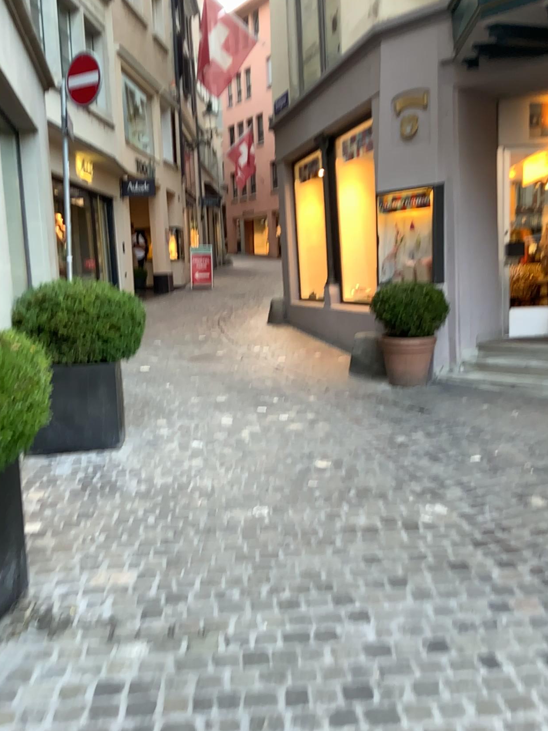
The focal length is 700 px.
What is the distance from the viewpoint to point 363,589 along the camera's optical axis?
2690 millimetres

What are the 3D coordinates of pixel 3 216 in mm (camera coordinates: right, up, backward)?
(-1744, 959, -4523)

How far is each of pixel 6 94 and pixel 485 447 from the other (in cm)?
401

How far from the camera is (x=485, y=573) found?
2.82 metres

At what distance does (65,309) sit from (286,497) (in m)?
2.01

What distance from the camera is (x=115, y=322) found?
4.69 meters

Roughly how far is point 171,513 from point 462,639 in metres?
1.63

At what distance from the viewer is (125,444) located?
478cm

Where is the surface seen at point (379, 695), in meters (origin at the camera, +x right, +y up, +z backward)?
(0.31, -0.97, -2.05)

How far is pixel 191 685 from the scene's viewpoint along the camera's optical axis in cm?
210

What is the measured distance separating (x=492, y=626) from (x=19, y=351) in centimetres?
190

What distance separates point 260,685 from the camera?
2098 mm

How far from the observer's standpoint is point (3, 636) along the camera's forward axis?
2408 mm

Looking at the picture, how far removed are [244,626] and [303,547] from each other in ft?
2.29

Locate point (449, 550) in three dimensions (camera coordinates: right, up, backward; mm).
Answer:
(764, -807, -3034)

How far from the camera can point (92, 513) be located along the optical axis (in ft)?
11.5

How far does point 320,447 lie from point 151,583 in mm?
2027

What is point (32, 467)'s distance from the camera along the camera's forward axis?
4.31m
